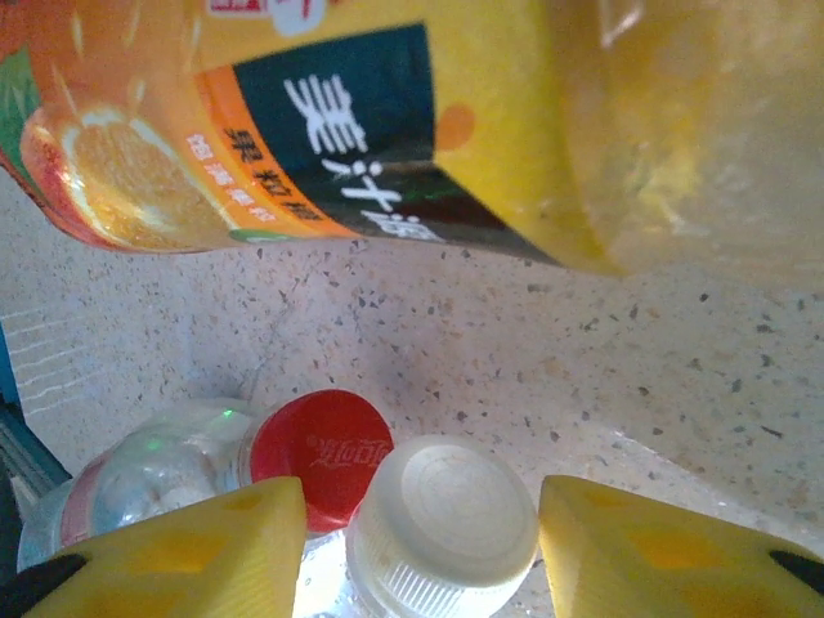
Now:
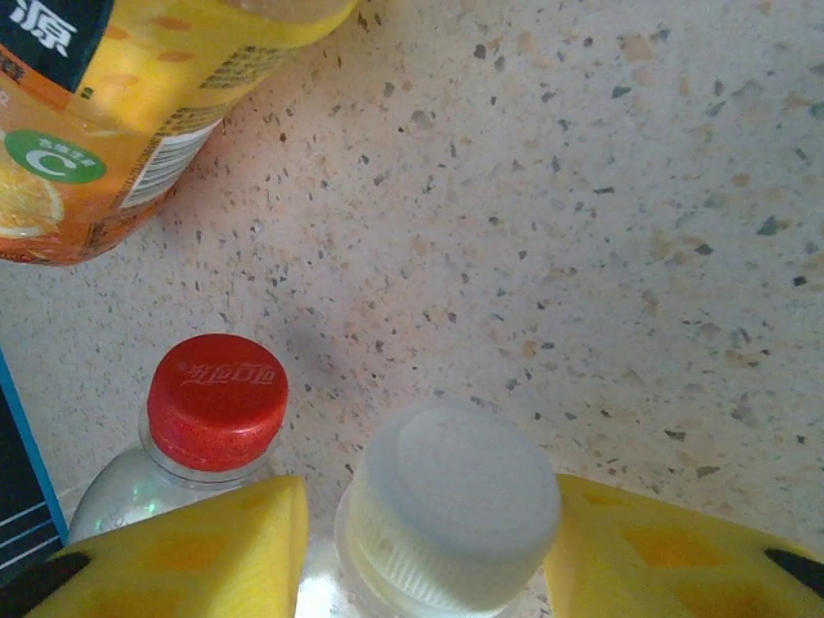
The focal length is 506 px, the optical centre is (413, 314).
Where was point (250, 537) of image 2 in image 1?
on the gripper
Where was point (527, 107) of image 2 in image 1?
[737, 325]
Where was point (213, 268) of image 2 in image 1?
[287, 249]
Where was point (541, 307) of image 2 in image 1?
[652, 477]
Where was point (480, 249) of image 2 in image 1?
[616, 404]
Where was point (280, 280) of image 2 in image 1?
[369, 303]
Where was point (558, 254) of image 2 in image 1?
[694, 450]
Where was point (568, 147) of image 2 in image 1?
[758, 380]
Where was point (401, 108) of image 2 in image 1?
hidden
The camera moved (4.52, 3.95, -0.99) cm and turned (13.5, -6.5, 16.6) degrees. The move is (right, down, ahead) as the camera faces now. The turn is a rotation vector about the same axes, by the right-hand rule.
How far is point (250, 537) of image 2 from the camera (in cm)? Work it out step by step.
Match in image 1: it moves with the camera, so can't triangulate
Estimated depth ≈ 6.8 cm
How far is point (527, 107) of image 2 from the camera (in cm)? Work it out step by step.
Match in image 1: (737, 325)
Lens distortion: small
With the camera's turn undone = (737, 325) rotated by (-13.5, 6.5, -16.6) degrees = (835, 339)
Parallax in x = 835 - 527 = 308 px
Pixels from centre = 835 - 413 = 422 px
Depth = (focal length · move right - pixels from centre · move ahead) / parallax = (506 · 4.52 - 422 · (-0.99)) / 308 = (2287.12 - (-417.78)) / 308 = 2704.9 / 308 = 8.8 cm
